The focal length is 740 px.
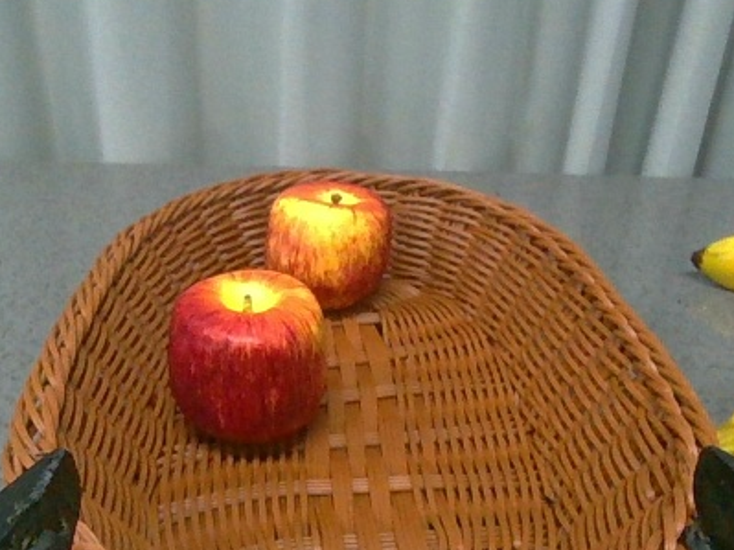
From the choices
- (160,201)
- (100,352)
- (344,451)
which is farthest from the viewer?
(160,201)

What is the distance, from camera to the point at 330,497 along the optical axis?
28.8 centimetres

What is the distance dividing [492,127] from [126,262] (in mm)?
425

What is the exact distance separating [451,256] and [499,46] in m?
0.293

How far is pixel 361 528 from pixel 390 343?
5.17 inches

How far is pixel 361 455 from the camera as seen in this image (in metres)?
0.312

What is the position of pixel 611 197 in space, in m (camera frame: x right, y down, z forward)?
(0.205, -0.064, 0.639)

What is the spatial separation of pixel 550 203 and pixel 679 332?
8.10 inches

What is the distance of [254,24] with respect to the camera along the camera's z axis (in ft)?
2.068

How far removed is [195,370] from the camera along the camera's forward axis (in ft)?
0.926

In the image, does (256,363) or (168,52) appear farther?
(168,52)

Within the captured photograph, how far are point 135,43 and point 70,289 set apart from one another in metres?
0.271

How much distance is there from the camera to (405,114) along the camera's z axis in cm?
68.5

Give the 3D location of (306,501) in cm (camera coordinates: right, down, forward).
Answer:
(-2.4, 8.9, 28.4)

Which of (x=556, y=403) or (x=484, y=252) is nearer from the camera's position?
(x=556, y=403)

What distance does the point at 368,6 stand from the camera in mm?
642

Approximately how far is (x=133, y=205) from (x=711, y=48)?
50.0cm

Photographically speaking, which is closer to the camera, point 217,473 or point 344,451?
point 217,473

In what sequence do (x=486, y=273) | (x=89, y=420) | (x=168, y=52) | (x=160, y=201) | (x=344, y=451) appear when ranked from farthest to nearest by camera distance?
(x=168, y=52), (x=160, y=201), (x=486, y=273), (x=344, y=451), (x=89, y=420)

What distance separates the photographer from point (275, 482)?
0.293 metres

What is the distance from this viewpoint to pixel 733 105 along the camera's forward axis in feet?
2.292

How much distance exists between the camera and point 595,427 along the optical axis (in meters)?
0.295

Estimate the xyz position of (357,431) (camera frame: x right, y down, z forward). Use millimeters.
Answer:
(-4, 70, 326)
